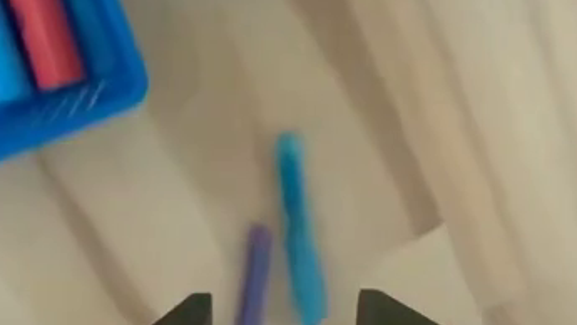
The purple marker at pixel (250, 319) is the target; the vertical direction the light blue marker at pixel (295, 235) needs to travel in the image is down.
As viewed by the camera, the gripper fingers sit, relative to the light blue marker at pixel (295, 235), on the left.
